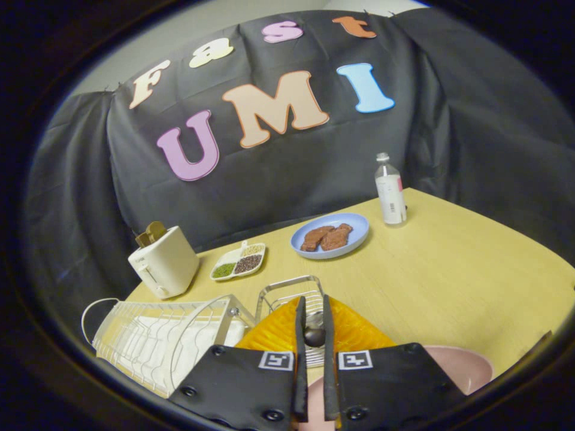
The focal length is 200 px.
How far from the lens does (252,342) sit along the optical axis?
8.0cm

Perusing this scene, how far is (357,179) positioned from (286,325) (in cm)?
68.9

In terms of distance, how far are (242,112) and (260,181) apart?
0.337m

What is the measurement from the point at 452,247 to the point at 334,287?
24.3cm

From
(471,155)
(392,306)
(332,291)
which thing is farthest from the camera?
(471,155)

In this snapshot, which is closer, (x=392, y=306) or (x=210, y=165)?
(x=392, y=306)

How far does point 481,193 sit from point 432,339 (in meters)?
0.824

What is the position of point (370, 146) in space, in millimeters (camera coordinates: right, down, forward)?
(298, -301, 642)

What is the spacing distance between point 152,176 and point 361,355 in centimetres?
100.8

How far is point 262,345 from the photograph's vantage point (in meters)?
0.077

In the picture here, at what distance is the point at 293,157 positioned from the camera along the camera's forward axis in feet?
2.346

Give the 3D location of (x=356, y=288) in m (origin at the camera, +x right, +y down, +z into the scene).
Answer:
(0.110, 0.138, 0.288)

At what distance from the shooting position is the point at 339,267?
358mm

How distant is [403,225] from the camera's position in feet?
1.332

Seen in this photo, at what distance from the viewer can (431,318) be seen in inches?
6.57

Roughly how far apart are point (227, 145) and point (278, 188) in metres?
0.295

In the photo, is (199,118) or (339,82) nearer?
(339,82)

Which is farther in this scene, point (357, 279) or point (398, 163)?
point (398, 163)

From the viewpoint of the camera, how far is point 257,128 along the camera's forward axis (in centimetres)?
68.6

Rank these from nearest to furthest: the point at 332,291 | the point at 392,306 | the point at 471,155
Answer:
the point at 392,306 < the point at 332,291 < the point at 471,155

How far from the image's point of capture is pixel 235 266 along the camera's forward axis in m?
0.477

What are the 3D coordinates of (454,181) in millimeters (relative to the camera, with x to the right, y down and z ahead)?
(703, -185, 604)

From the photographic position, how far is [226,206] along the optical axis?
2.645ft
